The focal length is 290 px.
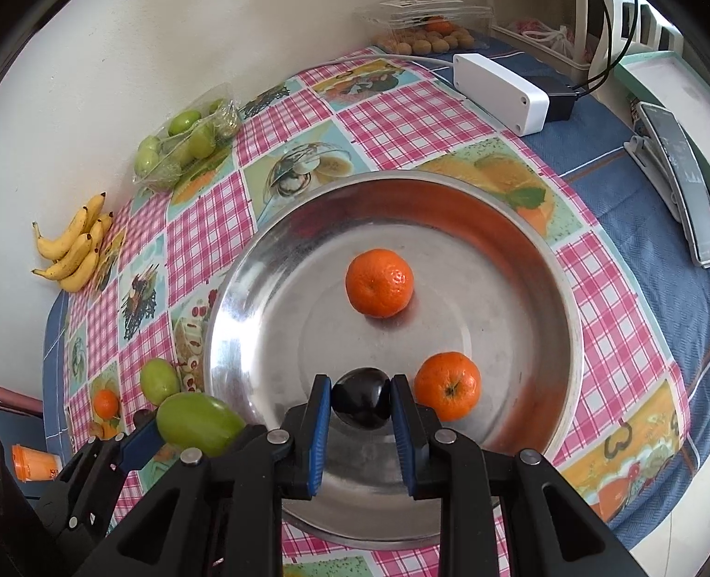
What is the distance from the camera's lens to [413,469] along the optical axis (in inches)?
2.57

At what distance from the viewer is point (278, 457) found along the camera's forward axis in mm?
67

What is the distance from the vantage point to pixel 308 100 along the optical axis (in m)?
0.31

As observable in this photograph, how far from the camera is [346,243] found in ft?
0.68

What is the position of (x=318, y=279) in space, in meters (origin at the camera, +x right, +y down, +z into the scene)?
(-0.026, -0.006, 0.203)

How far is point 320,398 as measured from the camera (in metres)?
0.10

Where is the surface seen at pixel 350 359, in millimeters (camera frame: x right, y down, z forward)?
(-3, 45, 177)

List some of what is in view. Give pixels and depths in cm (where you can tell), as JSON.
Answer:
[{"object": "tray", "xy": [266, 289], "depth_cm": 20.4}, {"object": "phone", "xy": [683, 177]}, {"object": "small dark plum", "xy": [361, 396], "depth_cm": 10.6}, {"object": "tangerine", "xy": [448, 386], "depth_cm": 12.7}]

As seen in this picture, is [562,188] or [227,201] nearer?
[562,188]

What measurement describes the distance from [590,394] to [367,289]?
15.6 centimetres

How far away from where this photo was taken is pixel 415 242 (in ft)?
0.63

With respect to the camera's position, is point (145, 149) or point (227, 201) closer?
point (227, 201)

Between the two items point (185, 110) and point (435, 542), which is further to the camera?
point (185, 110)

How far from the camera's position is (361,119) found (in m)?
0.26

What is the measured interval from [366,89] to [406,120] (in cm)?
8.9

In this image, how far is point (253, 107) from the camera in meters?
0.35

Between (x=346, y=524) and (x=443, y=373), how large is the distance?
0.10 m

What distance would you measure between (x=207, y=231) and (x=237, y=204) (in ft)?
0.14
